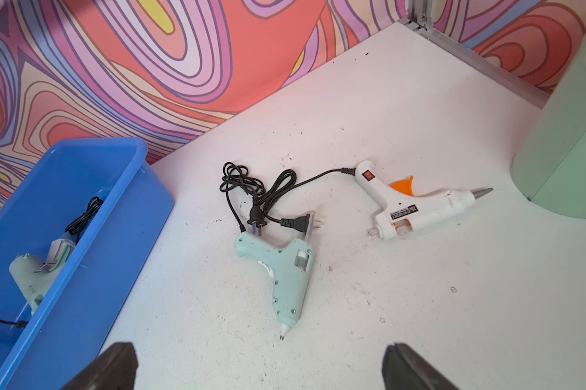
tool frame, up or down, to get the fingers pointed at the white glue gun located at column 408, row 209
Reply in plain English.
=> In the gripper's frame, the vertical direction toward the white glue gun located at column 408, row 209 is down.
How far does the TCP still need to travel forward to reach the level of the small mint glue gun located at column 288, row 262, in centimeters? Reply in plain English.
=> The fingertips would draw level with the small mint glue gun located at column 288, row 262 after a forward move of 20.8 cm.
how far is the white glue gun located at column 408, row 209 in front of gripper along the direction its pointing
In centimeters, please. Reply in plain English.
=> Measured along the approach axis, the fingertips are short of the white glue gun located at column 408, row 209 by 21.6 cm.
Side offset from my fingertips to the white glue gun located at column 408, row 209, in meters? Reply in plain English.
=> For the fingers to line up with the white glue gun located at column 408, row 209, the hand should shift 0.171 m right.
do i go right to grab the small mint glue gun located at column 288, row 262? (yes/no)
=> yes
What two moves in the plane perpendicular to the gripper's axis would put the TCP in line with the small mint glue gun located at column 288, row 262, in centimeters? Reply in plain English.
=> To line the gripper up with the small mint glue gun located at column 288, row 262 in its own frame, it should move 2.9 cm right and 11.5 cm down.
